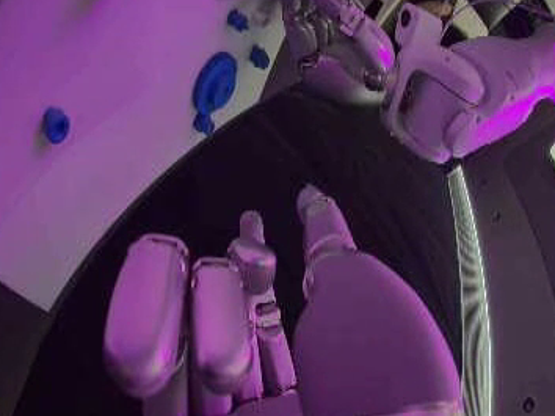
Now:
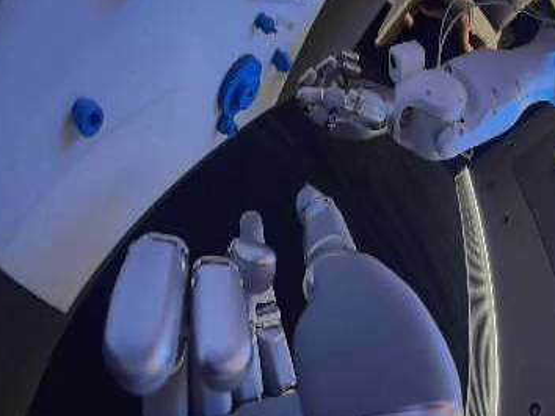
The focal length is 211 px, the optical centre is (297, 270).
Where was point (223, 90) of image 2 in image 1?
[197, 88]
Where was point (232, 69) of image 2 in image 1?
[206, 68]
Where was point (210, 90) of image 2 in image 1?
[185, 89]
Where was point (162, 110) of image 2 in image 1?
[134, 112]
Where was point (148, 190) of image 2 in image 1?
[125, 191]
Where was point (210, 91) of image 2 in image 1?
[186, 90]
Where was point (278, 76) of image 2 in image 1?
[256, 73]
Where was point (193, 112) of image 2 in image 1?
[167, 112]
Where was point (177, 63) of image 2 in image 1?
[146, 65]
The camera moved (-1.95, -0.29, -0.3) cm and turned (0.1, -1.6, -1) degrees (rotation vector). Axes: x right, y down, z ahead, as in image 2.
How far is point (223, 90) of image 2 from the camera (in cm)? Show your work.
In image 1: (197, 88)
Lens distortion: too large to triangulate
Depth ≈ 17.4 cm
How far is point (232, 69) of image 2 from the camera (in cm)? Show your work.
In image 1: (206, 68)
Lens distortion: too large to triangulate
Depth ≈ 16.5 cm
